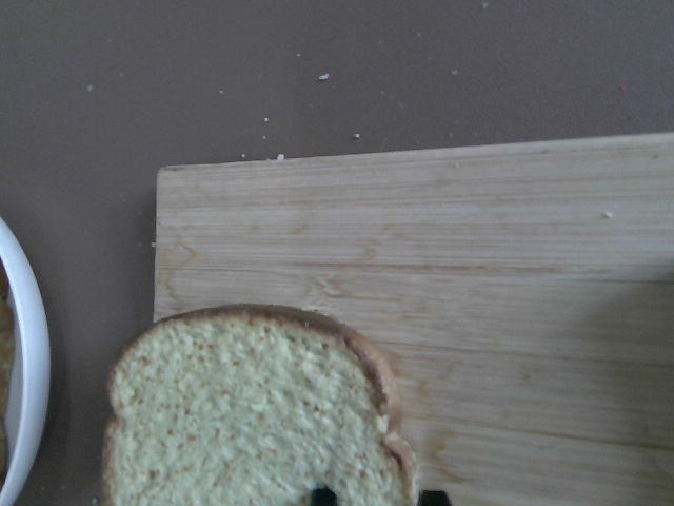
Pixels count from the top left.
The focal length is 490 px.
[request] In this picture, how far from the camera is the spot at (562, 386)? Round it. Answer in a sentence.
[reply] It's roughly 0.14 meters from the lens.
[request] In this picture, how far from the camera is the spot at (591, 253)? Round it. Answer in a sentence.
[reply] It's roughly 0.14 meters from the lens.
[request] In this picture, how far from the camera is the spot at (204, 469)? Round it. Answer in a sentence.
[reply] It's roughly 0.15 meters from the lens.
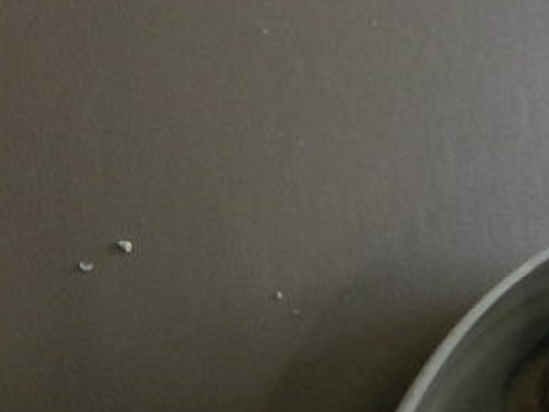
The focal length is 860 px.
[request] In this picture, how far from the camera is the spot at (212, 117)? Round it. Answer in a sentence.
[reply] It's roughly 0.20 meters from the lens.
[request] In this picture, how far from the camera is the spot at (186, 227)? Round it. Answer in a sentence.
[reply] It's roughly 0.19 meters from the lens.
[request] In this picture, how far from the camera is the spot at (305, 115)? Round it. Answer in a sentence.
[reply] It's roughly 0.20 meters from the lens.
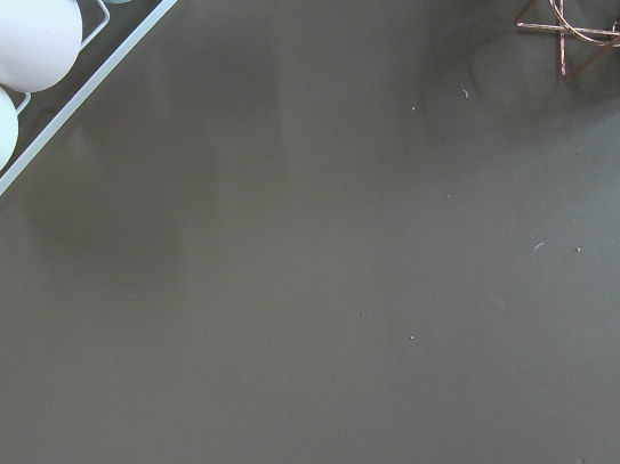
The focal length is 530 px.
[request] In this picture, how far from the camera is the spot at (125, 314)? Round it. Answer in a sentence.
[reply] It's roughly 0.39 meters from the lens.
[request] In this picture, how far from the camera is the spot at (331, 79)? Round it. Answer in a sentence.
[reply] It's roughly 0.43 meters from the lens.
[request] In this picture, how far from the camera is the spot at (299, 14)? Round it. Answer in a sentence.
[reply] It's roughly 0.44 meters from the lens.
